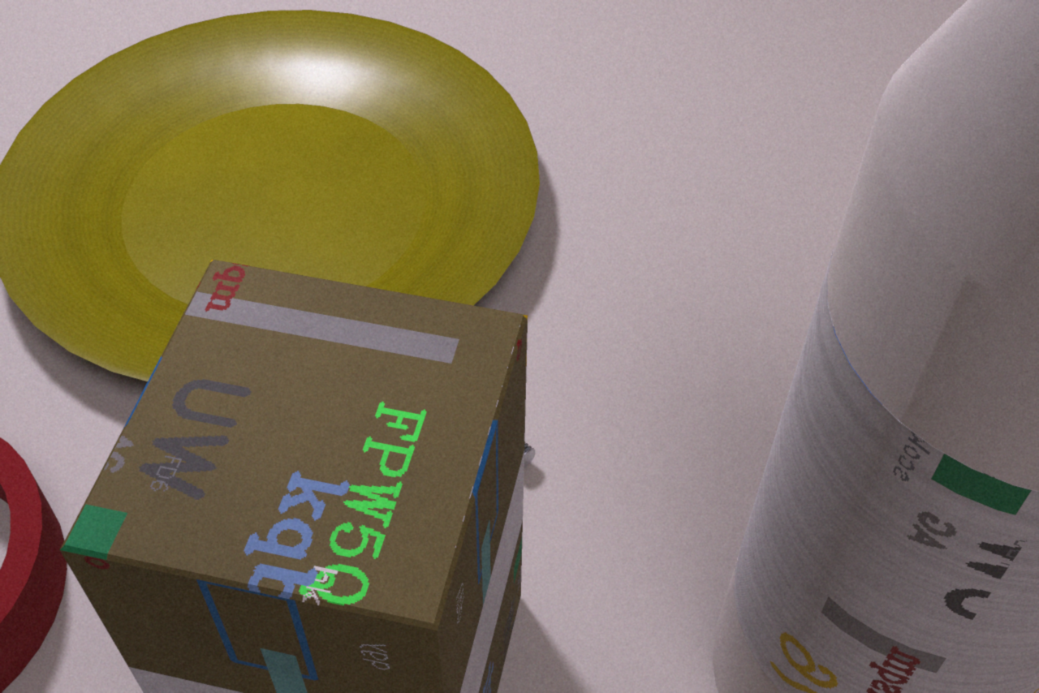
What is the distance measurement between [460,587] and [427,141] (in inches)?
10.29

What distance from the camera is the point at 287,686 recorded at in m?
0.24

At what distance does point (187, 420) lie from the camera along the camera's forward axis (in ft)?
0.74

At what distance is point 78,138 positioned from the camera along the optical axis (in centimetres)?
44.0

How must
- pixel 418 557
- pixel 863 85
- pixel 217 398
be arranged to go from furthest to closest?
1. pixel 863 85
2. pixel 217 398
3. pixel 418 557

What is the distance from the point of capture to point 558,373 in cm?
39.0

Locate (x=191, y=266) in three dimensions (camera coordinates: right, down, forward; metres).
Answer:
(-0.113, -0.027, 0.413)

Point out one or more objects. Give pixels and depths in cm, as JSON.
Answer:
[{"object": "box", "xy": [315, 494], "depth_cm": 21.6}]

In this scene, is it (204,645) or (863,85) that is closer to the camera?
(204,645)

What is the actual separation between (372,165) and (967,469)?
29.6cm

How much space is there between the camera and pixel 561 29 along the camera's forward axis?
1.654 ft

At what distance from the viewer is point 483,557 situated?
0.24 m

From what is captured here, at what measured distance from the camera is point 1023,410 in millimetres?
176

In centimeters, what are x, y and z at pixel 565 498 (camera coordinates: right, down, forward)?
(1.4, 4.6, 36.1)

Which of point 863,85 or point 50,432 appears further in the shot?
point 863,85

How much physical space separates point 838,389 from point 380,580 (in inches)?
3.39

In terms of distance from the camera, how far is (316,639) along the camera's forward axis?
214mm

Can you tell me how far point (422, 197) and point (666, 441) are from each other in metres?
0.13
